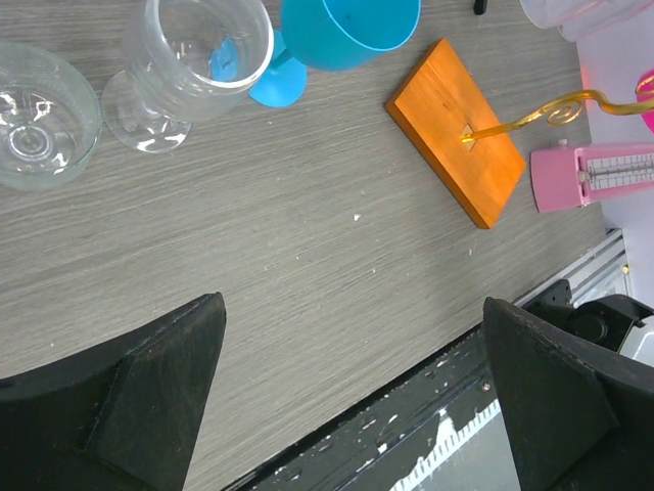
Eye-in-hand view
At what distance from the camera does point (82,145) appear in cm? 27.7 cm.
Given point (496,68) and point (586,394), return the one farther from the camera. Point (496,68).
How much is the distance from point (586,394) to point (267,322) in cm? 36.2 cm.
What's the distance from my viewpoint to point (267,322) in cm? 42.1 cm.
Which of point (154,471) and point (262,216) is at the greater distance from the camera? Point (262,216).
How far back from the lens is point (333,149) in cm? 45.8 cm.
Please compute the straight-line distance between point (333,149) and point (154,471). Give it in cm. 39.0 cm.
